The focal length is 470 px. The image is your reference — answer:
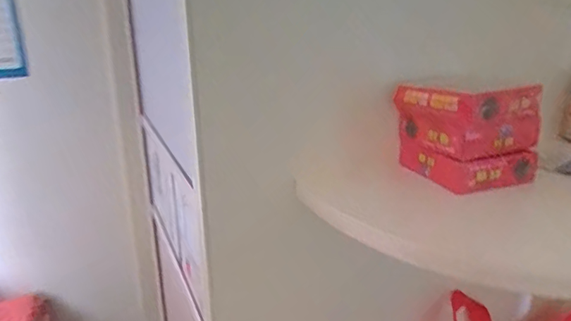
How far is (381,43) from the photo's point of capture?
25.24 inches

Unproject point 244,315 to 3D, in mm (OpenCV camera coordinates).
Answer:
(-64, 242, 733)

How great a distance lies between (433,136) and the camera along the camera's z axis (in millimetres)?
493

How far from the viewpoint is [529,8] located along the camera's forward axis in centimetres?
66.2

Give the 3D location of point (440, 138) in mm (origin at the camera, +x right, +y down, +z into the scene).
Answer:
(162, -23, 487)

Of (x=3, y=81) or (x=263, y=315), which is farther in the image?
(x=3, y=81)

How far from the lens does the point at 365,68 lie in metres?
0.64

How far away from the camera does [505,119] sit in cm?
46.0

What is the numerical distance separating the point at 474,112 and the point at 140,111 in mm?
782

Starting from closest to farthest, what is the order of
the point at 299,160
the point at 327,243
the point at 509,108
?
1. the point at 509,108
2. the point at 299,160
3. the point at 327,243

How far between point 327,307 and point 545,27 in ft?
1.74

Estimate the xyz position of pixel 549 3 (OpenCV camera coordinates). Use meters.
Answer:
(0.372, -0.221, 0.659)

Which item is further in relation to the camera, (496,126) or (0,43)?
(0,43)

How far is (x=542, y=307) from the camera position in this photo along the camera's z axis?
0.72m

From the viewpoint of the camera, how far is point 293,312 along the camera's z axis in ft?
2.44

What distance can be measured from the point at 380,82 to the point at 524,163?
235 millimetres

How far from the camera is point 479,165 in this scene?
0.47 metres

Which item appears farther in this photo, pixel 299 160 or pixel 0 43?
pixel 0 43

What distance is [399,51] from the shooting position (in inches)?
25.95

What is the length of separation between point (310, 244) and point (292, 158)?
0.525 feet

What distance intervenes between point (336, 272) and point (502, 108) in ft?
1.28

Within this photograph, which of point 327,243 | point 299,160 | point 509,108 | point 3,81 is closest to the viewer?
point 509,108

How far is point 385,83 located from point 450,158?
22.1 centimetres
